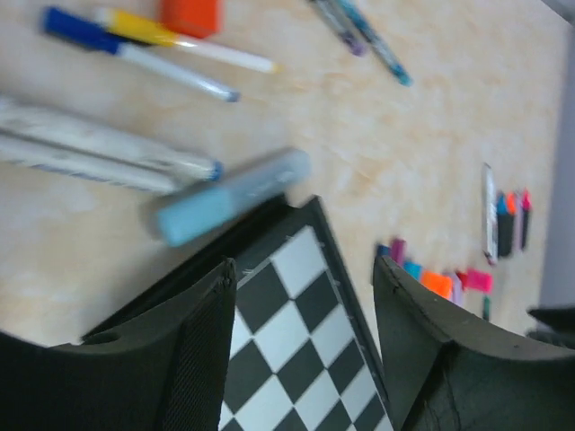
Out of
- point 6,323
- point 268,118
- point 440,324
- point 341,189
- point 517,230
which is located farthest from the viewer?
point 517,230

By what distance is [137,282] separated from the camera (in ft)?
0.758

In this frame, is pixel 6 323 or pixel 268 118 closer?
pixel 6 323

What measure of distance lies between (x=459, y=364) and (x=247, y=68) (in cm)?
23.5

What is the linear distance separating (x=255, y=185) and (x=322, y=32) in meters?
0.133

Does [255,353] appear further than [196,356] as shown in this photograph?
Yes

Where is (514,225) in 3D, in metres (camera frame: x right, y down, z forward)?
(0.339, 0.016, 0.559)

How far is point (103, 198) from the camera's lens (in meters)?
0.214

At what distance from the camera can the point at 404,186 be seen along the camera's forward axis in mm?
390

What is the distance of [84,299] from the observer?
0.703 ft

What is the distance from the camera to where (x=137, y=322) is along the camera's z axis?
0.287 ft

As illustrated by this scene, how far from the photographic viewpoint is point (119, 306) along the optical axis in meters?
0.226

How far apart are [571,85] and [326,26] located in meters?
0.657

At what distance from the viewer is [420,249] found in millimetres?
423

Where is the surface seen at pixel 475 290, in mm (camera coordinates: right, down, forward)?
(263, 105, 526)

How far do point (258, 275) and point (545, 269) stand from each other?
0.727 metres

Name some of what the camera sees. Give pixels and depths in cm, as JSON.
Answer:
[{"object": "pale-blue marker", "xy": [226, 197], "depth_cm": 24.2}]

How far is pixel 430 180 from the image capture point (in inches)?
16.48
